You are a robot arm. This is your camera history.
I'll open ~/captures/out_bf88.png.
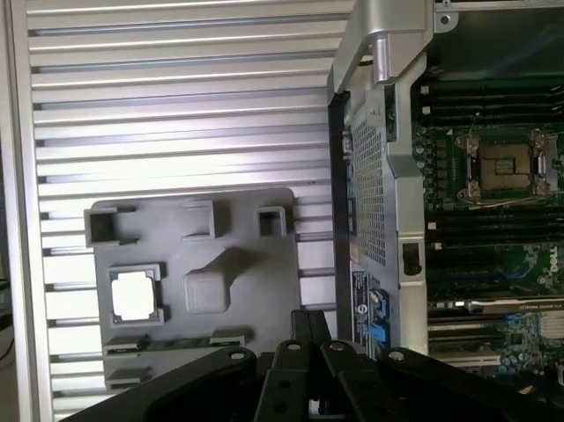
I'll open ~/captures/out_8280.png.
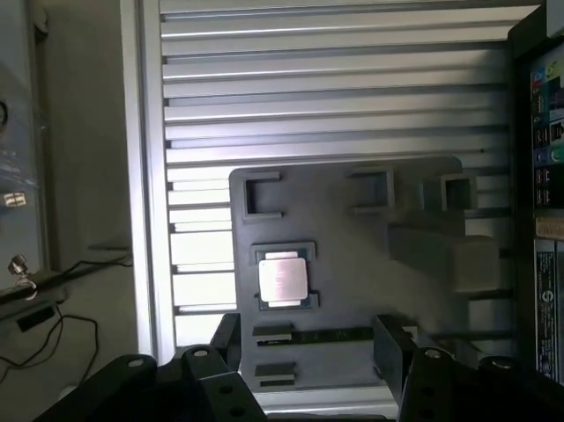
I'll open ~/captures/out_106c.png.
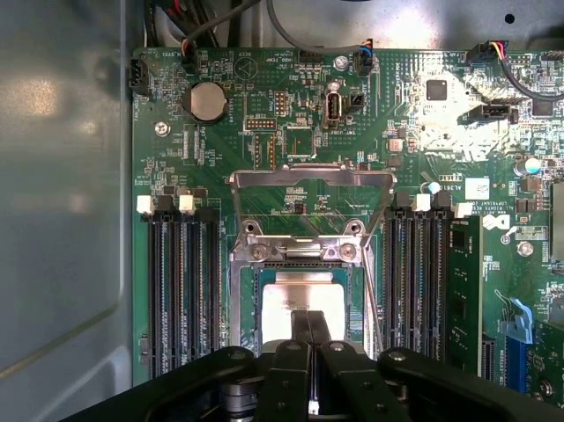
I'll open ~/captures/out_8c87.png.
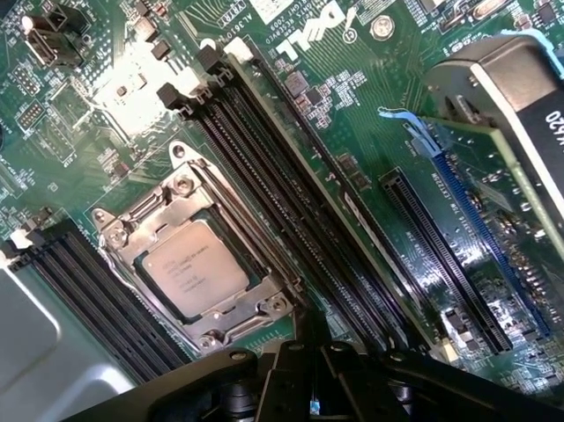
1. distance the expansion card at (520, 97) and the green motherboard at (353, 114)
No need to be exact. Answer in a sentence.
Going straight from the expansion card at (520, 97) to the green motherboard at (353, 114) covers 0.08 m.
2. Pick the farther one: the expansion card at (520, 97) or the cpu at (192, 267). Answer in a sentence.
Depth comparison of the expansion card at (520, 97) and the cpu at (192, 267): the farther is the cpu.
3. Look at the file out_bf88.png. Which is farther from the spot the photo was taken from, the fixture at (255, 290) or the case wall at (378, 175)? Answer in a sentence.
Between the fixture at (255, 290) and the case wall at (378, 175), the greater distance from the camera belongs to the fixture.
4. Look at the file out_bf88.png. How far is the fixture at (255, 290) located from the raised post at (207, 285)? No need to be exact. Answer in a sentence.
The estimated distance from the raised post at (207, 285) to the fixture at (255, 290) is 0.15 m.
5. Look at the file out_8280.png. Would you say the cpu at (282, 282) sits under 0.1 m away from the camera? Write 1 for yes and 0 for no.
0
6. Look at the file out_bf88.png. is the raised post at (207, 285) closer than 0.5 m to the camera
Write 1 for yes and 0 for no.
1
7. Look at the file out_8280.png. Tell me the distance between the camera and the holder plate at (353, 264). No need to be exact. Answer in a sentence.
The holder plate at (353, 264) is at a depth of 0.32 m.
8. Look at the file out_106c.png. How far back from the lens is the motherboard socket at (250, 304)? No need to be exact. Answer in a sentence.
The motherboard socket at (250, 304) lies at roughly 0.18 m from the camera.
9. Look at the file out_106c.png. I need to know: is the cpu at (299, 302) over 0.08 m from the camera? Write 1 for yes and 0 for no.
1
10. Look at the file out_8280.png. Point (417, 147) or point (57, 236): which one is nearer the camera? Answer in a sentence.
Out of point (417, 147) and point (57, 236), closest to the camera is point (417, 147).
